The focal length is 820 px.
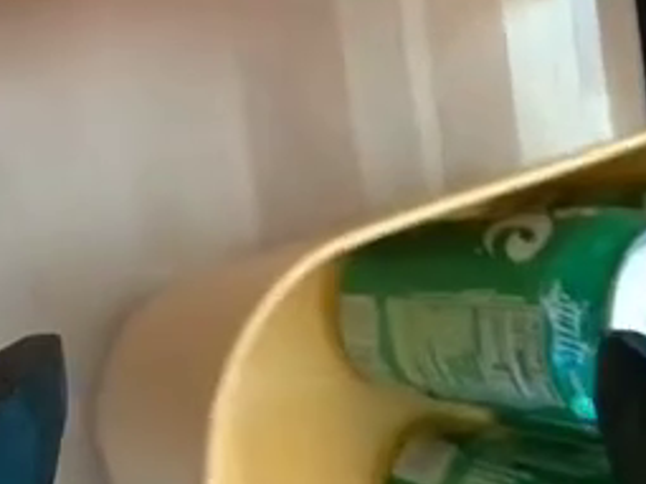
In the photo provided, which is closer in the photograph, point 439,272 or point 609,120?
point 439,272

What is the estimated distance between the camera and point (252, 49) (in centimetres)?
30.4

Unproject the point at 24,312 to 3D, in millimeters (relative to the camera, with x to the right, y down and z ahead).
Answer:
(-95, 22, 253)

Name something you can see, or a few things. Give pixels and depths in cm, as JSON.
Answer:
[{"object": "yellow bin", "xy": [264, 421], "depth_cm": 29.9}]

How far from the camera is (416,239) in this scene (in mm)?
284

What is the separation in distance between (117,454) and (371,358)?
0.329ft

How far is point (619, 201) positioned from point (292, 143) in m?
0.120

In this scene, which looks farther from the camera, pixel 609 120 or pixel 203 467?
pixel 609 120

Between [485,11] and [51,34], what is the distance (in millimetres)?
198

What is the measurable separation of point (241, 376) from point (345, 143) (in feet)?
0.330

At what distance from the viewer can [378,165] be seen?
0.336 meters

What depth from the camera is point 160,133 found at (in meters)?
0.282

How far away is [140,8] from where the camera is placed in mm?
279

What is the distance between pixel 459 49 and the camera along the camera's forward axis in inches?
14.31

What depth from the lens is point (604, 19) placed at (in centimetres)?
42.1

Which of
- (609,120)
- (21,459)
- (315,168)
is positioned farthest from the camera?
(609,120)

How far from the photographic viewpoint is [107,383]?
0.252 m

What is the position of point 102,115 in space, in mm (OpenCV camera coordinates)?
(-74, -42, 270)
